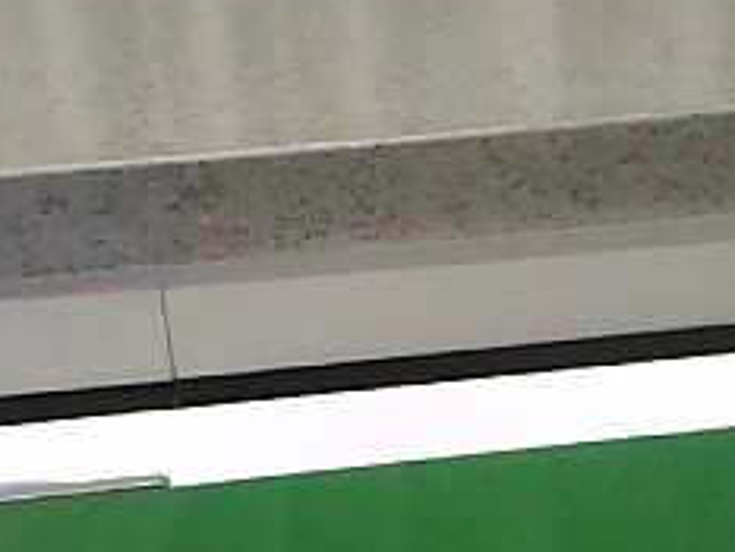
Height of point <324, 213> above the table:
2.7 inches.
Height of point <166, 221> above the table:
2.8 inches.
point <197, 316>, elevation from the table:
1.1 inches.
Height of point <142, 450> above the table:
0.0 inches.
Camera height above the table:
10.1 inches.
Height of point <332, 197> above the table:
2.9 inches.
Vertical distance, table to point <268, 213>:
2.8 inches.
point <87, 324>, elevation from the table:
1.2 inches.
